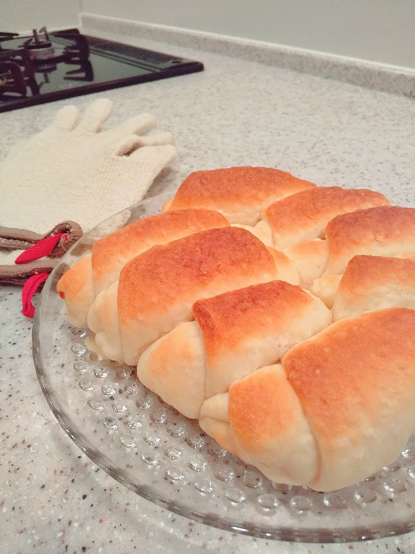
Depth estimate for the red tassel on glove at (39, 249), please. 45.1 cm
What depth would a depth sensor at the camera report for the glove finger at (153, 157)? 54.7 cm
Need depth of the surface at (65, 343) from the camera. 38.8 cm
Which of the surface at (26, 198) and the surface at (194, 246) is at the greater distance from the camera? The surface at (26, 198)
